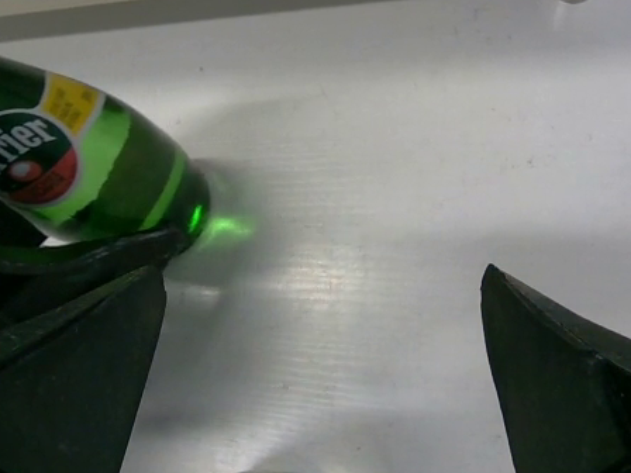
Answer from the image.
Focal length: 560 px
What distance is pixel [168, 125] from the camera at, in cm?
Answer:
32.9 cm
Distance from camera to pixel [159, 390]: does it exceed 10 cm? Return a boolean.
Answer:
true
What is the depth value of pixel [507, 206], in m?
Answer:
0.263 m
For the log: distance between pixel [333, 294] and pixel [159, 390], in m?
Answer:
0.103 m
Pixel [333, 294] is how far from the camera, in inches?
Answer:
10.9 in
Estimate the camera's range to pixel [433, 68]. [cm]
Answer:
29.1 cm
